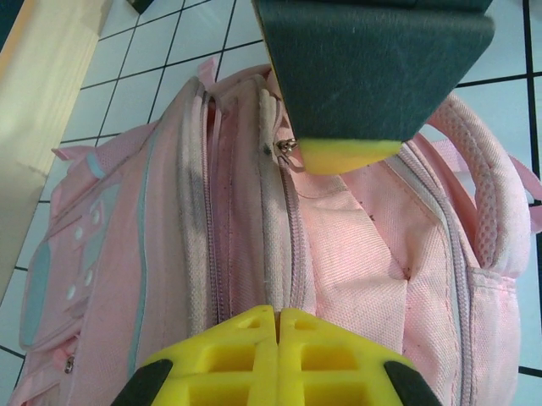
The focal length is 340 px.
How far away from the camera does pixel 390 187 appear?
16.2cm

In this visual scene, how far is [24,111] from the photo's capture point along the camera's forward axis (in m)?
0.487

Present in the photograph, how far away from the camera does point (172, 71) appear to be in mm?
450

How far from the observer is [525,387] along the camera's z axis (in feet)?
0.617

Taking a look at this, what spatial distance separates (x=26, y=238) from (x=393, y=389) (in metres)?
0.569

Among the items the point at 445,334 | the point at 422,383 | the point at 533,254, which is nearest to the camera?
the point at 422,383

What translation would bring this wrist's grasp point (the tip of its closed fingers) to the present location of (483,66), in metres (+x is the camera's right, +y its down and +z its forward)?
(0.165, -0.142, 0.165)

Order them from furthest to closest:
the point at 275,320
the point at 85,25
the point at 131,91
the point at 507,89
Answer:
1. the point at 85,25
2. the point at 131,91
3. the point at 507,89
4. the point at 275,320

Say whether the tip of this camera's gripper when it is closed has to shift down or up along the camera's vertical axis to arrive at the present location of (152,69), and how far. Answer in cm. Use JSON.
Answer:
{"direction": "up", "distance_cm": 22.7}

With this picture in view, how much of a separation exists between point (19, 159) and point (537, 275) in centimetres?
60.5

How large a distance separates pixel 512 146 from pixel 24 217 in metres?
0.590

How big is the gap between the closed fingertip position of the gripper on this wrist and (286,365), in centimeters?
3.1

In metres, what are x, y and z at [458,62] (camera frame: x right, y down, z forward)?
(0.037, -0.028, 0.065)

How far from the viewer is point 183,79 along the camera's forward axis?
0.433m

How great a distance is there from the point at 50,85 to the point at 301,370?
61.2 cm

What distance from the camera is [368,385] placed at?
0.191 feet

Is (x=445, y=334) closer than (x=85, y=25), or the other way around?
(x=445, y=334)

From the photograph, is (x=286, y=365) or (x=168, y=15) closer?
(x=286, y=365)

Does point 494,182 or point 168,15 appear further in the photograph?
point 168,15

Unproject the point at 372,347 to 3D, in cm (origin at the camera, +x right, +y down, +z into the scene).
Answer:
(2.2, 3.0, 7.0)

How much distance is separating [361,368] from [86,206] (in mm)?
338

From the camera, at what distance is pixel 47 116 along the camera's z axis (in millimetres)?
513

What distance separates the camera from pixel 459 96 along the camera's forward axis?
26.0 cm

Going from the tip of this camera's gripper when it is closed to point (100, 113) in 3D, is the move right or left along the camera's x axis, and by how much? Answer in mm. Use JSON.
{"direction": "left", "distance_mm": 256}

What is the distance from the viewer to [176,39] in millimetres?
470

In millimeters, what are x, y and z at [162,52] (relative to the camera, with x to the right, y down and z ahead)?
(-154, -219, 476)

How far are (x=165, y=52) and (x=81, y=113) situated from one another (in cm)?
17.6
